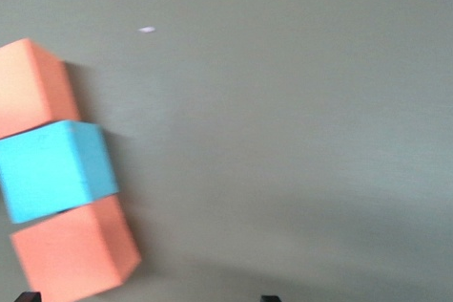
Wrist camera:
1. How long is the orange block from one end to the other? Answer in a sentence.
The estimate for the length of the orange block is 8.4 centimeters.
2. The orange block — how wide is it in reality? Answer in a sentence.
Measured across, the orange block comes to 6.0 centimeters.
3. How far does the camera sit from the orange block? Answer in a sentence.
The distance from the camera to the orange block comes out to 25.4 centimeters.
